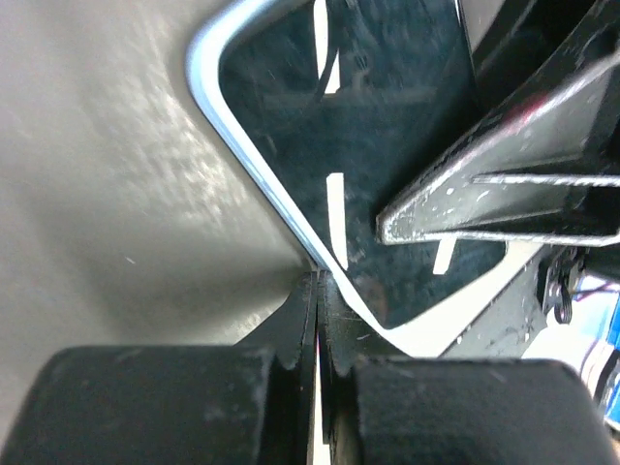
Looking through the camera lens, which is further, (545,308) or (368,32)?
(545,308)

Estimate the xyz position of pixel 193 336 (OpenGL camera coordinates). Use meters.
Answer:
(-0.040, -0.034, -0.124)

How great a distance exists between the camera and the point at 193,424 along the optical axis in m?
0.030

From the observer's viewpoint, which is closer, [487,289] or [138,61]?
[138,61]

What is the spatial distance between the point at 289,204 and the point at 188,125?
4.0 centimetres

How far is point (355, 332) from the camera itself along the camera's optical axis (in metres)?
0.086

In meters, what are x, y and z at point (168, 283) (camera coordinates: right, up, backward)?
(-0.044, -0.015, -0.113)

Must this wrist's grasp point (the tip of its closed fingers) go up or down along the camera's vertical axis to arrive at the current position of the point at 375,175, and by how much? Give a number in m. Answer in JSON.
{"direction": "up", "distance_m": 0.041}

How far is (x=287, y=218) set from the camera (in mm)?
132

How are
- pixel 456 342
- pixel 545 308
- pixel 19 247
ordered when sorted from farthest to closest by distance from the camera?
pixel 545 308 → pixel 456 342 → pixel 19 247

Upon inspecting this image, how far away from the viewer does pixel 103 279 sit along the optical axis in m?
0.100

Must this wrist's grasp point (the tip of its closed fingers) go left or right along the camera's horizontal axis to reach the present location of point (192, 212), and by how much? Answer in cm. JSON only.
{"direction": "left", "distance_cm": 3.7}

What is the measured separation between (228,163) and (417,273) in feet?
0.365

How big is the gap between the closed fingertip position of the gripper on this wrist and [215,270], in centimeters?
4.3

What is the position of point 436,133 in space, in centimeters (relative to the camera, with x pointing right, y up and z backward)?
(4.8, 3.9, -14.9)

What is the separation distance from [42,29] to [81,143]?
2.4 cm

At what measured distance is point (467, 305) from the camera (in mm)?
265

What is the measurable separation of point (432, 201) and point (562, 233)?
4.8cm

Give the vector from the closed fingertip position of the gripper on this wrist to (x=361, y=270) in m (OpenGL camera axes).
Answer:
(0.019, 0.003, -0.009)

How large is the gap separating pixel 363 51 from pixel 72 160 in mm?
91

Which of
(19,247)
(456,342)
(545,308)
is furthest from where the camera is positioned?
(545,308)

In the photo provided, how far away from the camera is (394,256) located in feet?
0.550

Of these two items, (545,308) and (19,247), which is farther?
(545,308)

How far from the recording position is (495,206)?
0.131 meters

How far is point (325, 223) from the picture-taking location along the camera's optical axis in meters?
0.137

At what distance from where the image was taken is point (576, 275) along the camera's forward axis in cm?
37.7
